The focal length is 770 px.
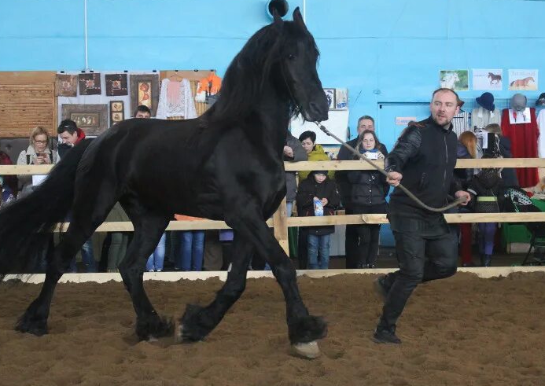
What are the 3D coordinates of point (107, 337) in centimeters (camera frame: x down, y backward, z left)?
(101, -539, 115)

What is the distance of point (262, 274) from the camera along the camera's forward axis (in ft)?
27.0

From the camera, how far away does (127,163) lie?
5632 mm

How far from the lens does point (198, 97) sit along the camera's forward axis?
11.9m

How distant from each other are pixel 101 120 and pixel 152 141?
6.59m

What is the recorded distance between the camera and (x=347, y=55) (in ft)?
41.5

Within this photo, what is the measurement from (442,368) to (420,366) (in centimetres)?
13

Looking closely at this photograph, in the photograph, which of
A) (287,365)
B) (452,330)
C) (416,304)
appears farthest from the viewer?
(416,304)

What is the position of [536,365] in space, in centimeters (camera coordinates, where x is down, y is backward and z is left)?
(102, -461, -157)

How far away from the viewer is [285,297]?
4816mm

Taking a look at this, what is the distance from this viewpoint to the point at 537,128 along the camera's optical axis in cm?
1254

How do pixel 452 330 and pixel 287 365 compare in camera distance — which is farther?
pixel 452 330

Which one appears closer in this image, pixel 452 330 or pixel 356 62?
pixel 452 330

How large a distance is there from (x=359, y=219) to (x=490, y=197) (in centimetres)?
203

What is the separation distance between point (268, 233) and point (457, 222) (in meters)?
4.24

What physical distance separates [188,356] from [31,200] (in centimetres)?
201

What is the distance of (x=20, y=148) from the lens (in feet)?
39.5

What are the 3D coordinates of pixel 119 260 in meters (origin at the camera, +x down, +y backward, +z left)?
(0.75, -8.60, 1.70)

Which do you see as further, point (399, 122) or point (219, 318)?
point (399, 122)

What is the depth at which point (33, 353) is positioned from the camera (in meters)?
4.91

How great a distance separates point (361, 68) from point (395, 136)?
4.11 ft

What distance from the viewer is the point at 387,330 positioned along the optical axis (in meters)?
5.25

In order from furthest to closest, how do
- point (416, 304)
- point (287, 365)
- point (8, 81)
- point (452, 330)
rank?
point (8, 81), point (416, 304), point (452, 330), point (287, 365)
